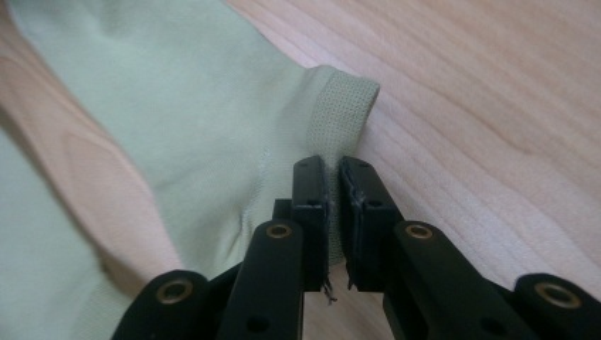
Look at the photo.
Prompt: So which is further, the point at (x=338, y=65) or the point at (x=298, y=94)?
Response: The point at (x=338, y=65)

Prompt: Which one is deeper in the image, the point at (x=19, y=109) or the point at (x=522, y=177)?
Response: The point at (x=19, y=109)

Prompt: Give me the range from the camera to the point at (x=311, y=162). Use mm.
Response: 94 millimetres

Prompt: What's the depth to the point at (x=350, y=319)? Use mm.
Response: 110 millimetres

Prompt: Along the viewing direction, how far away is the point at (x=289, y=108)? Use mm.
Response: 107 millimetres

